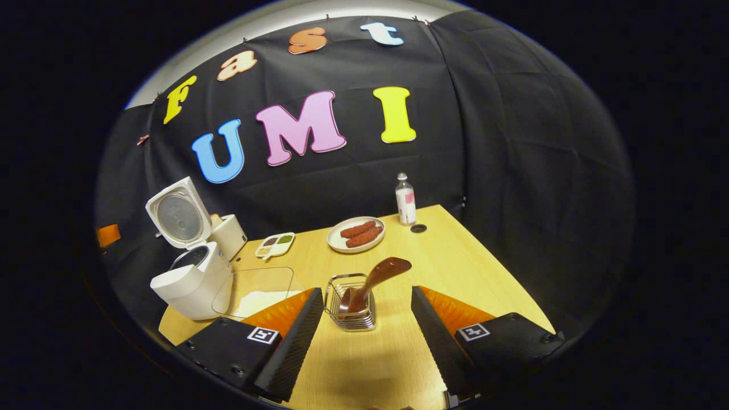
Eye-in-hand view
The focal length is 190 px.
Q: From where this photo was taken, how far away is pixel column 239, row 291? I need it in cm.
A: It's about 39.3 cm away.
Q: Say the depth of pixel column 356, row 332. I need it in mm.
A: Estimated at 257 mm.
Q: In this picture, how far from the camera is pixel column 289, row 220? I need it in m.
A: I'd estimate 0.803 m.
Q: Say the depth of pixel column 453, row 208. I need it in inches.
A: Approximately 35.4 in.
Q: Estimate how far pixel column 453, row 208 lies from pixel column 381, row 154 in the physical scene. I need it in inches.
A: It comes to 19.8 in.
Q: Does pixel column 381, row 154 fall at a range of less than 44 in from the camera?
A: Yes.
